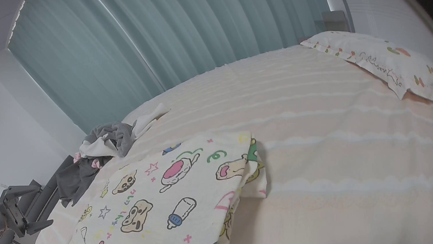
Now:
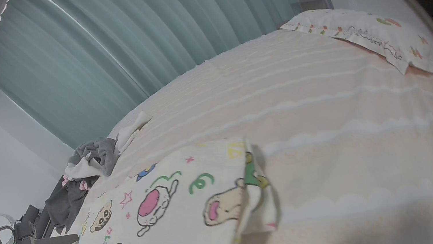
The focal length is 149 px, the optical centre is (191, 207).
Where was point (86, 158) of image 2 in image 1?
[102, 138]
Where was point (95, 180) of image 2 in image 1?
[108, 160]
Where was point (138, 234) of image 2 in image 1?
[160, 191]
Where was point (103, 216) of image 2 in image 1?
[126, 182]
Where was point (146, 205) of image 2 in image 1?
[171, 171]
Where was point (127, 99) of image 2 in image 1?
[143, 88]
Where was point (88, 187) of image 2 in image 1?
[100, 166]
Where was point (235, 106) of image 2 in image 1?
[247, 110]
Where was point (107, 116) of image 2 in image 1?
[122, 103]
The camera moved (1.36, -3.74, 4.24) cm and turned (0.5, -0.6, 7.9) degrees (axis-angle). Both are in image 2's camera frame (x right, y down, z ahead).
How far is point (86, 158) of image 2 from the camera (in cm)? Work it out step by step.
In image 1: (102, 138)
Lens distortion: too large to triangulate
Depth by eye ≈ 48.2 cm
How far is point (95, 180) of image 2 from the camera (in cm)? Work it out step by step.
In image 1: (108, 160)
Lens distortion: too large to triangulate
Depth by eye ≈ 52.6 cm
